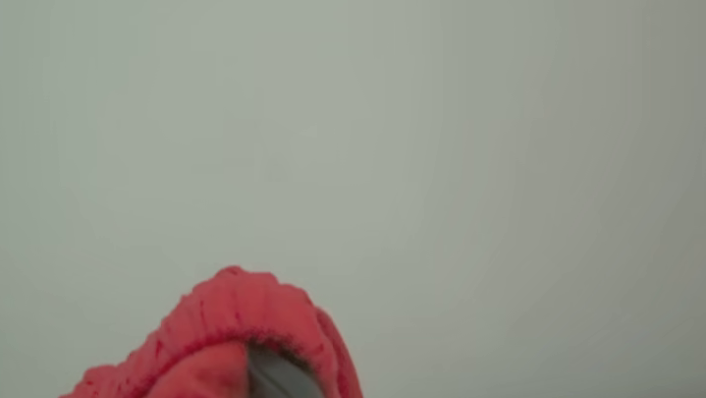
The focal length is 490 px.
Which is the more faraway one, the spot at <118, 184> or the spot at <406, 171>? The spot at <406, 171> is further away.
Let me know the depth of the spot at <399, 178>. Maybe 56.9 cm.
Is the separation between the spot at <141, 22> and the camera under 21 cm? nope
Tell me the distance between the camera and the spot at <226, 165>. About 51.4 cm.
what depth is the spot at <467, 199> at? Approximately 59.3 cm.
